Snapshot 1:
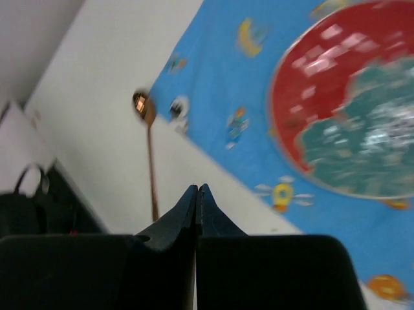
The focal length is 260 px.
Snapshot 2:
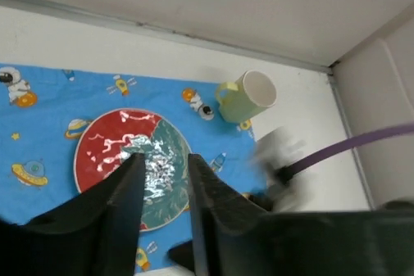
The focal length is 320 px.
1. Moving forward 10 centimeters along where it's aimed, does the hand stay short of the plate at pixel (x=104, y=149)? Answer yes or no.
yes
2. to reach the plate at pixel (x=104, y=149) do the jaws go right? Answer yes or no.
no
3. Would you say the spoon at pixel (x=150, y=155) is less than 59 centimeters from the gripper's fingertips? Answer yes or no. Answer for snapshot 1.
yes
